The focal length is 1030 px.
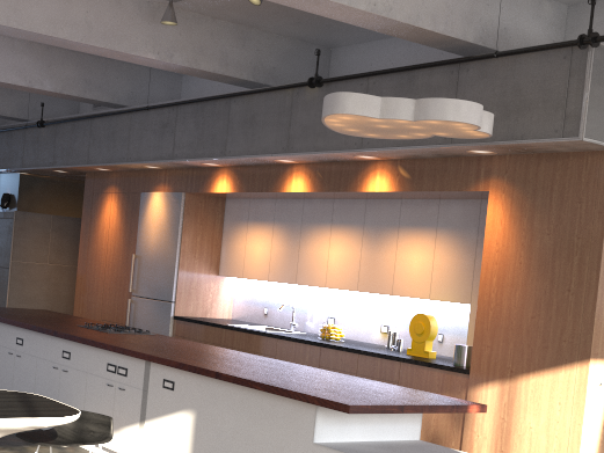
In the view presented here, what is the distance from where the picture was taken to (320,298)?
35.3 feet

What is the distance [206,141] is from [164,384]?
11.6 ft

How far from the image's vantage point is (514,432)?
7.59m

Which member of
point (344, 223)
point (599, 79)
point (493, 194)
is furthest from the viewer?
point (344, 223)

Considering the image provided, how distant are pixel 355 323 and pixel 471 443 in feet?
8.54

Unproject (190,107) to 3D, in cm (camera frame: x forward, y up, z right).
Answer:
(1072, 123, -116)

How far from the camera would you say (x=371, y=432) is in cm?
641

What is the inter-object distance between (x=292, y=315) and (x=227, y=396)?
4.04 meters

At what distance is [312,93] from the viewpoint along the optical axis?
30.0 feet

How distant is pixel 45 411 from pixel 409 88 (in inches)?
180

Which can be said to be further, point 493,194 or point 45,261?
point 45,261

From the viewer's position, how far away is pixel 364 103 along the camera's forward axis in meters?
6.31

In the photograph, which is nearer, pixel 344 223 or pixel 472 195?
pixel 472 195

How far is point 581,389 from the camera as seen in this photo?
7182 mm

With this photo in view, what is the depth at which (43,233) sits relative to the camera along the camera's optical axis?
47.3 feet

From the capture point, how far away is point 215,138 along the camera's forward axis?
10.3 m

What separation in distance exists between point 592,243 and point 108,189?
7.35 meters

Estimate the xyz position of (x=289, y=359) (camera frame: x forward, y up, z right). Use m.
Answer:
(9.79, -1.28, -0.12)

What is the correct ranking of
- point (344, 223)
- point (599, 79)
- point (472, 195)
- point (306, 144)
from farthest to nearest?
point (344, 223) → point (306, 144) → point (472, 195) → point (599, 79)

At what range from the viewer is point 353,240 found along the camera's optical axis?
10089 mm

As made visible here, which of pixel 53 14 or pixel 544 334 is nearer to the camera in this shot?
pixel 544 334

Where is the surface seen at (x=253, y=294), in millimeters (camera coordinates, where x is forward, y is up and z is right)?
(11695, -782, -558)

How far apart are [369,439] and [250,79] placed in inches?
184
